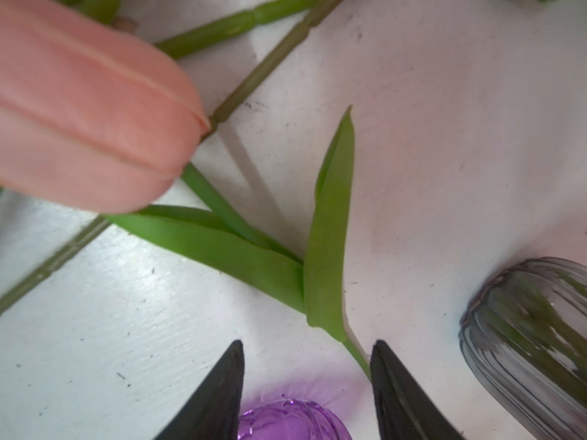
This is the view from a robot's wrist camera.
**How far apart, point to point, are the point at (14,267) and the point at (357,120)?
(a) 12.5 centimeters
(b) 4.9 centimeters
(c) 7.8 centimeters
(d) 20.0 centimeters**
(a)

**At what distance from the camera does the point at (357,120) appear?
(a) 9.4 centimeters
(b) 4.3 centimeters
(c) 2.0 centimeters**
(a)

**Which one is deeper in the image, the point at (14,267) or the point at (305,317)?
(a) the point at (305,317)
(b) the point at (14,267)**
(a)

